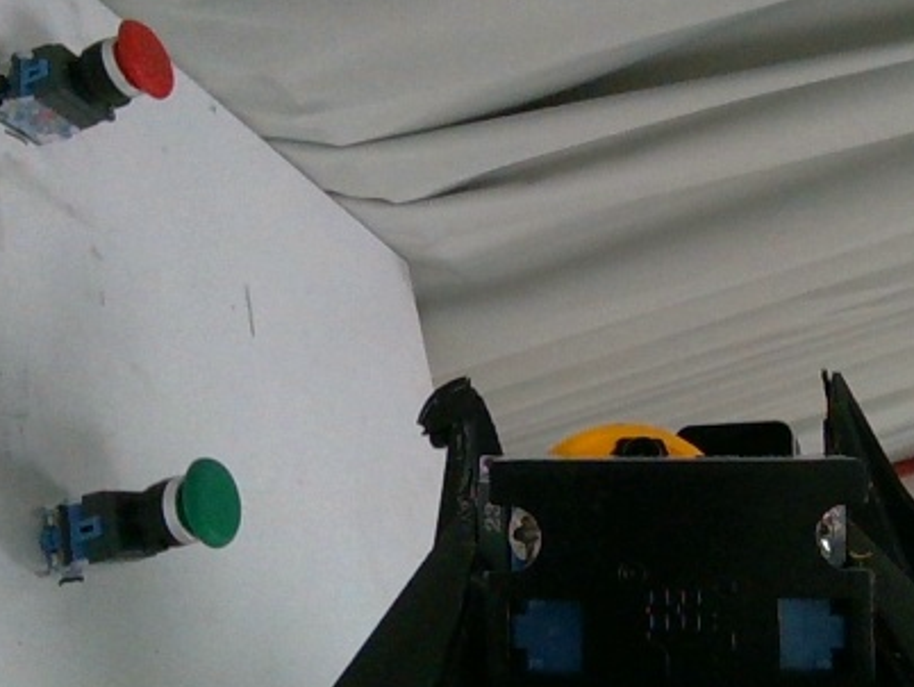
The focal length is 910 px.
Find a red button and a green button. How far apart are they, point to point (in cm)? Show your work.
Red button: at (139, 51), depth ≈ 42.2 cm
Green button: at (210, 510), depth ≈ 37.4 cm
Difference in the image plane ≈ 21.1 cm
Depth difference = 42.2 − 37.4 = 4.8 cm
Straight-line distance = √(difference in the image plane² + depth difference²) = √(21.1² + 4.8²) = 21.6 cm
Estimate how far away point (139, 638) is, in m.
0.415
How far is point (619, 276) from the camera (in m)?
1.032
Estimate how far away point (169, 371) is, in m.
0.503
